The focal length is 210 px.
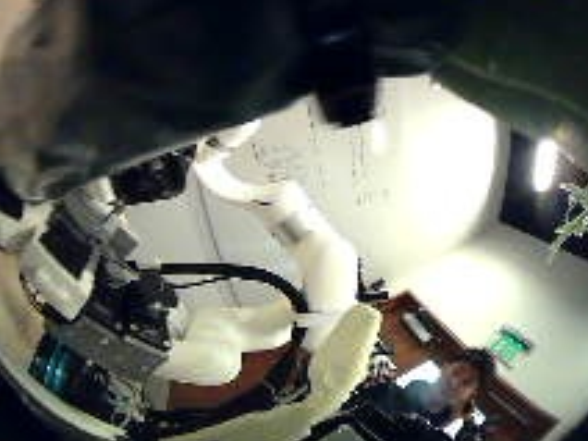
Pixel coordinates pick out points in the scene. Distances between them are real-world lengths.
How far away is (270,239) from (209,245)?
1.179 feet

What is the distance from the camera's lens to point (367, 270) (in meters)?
1.454

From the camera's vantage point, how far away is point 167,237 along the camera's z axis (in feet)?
3.874

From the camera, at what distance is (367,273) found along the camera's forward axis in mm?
1464

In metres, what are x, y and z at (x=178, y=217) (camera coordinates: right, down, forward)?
(-0.647, 0.018, 1.140)

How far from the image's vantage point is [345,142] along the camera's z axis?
1.036 m

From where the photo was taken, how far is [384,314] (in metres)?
1.502

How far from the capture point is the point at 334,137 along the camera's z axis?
101.3cm

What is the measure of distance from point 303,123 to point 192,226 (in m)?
0.840

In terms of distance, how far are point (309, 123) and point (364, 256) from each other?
0.937 meters

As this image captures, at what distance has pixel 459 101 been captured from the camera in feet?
3.279

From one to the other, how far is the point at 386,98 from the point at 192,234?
53.08 inches

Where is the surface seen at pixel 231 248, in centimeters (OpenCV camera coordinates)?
(-36.3, 17.4, 126.2)

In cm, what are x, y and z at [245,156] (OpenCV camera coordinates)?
(-24.6, -30.5, 100.3)

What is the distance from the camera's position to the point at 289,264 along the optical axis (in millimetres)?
1352

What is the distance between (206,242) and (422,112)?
151.5cm

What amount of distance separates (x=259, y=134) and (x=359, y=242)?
35.26 inches

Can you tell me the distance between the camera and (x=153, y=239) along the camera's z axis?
3.861 feet
